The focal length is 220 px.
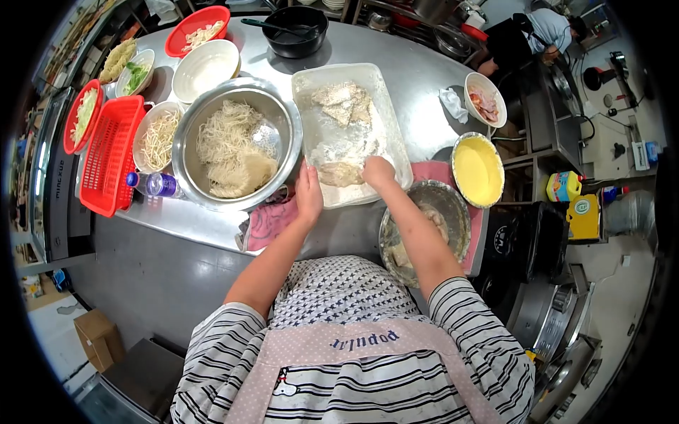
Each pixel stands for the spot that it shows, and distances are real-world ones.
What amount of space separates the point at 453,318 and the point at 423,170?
47.9cm

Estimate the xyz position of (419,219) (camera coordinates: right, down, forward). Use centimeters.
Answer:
(15.0, 3.1, 39.4)

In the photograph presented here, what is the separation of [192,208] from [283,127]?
0.358 meters

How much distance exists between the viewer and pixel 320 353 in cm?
19.1

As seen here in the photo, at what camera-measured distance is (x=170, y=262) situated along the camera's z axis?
1188 mm

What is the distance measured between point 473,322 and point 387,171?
13.69 inches

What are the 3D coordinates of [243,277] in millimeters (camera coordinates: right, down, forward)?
(-169, 128, 334)

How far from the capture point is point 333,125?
588 millimetres

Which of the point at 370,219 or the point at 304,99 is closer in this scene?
the point at 304,99

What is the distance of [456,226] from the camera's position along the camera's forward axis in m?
0.583

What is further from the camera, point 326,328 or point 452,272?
point 452,272

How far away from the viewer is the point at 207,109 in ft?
1.504

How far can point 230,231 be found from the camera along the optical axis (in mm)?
561

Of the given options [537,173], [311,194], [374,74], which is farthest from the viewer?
[537,173]

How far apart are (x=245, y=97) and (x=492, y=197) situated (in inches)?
32.10

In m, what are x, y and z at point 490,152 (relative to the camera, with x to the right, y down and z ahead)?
(0.511, -0.176, 0.602)

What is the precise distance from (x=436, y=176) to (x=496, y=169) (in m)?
0.242

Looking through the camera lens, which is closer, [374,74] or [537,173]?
[374,74]

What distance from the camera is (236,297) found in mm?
305

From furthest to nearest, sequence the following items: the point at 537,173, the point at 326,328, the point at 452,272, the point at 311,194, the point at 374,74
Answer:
the point at 537,173 → the point at 374,74 → the point at 311,194 → the point at 452,272 → the point at 326,328

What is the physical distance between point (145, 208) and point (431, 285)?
2.786 feet

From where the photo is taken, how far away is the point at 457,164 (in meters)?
0.618

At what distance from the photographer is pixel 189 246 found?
1.200m
